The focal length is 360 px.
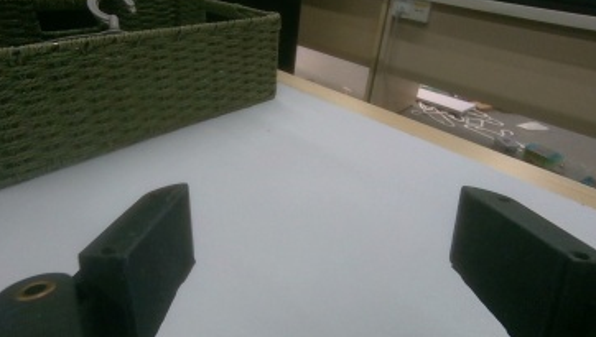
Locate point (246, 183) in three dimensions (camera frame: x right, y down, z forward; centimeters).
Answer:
(-5.3, 1.5, 36.2)

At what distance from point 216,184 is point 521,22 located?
1.530 meters

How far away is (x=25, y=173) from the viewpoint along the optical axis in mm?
333

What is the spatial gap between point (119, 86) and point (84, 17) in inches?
10.59

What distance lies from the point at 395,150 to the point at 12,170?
16.00 inches

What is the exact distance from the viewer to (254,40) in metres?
0.482

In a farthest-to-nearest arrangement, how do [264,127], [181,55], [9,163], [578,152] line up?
[578,152]
[264,127]
[181,55]
[9,163]

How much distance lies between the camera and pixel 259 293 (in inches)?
9.89

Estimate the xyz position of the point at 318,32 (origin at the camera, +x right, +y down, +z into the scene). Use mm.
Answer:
(117, -778, 2066)

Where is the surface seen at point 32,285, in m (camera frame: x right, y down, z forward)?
(-0.047, 0.021, 0.061)

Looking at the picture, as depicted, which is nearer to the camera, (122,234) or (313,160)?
(122,234)

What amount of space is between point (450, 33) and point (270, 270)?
1637 millimetres

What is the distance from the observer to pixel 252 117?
497 mm

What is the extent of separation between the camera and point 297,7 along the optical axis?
55.71 inches

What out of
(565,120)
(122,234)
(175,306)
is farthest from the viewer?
(565,120)

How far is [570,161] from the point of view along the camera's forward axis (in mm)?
1857

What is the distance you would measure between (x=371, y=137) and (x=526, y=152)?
1.713m

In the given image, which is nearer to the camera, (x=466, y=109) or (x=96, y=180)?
(x=96, y=180)

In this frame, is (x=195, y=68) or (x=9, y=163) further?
(x=195, y=68)

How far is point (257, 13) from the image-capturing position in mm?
519

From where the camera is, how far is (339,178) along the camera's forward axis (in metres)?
0.384

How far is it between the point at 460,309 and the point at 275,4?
1.294m

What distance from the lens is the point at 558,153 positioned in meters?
1.820
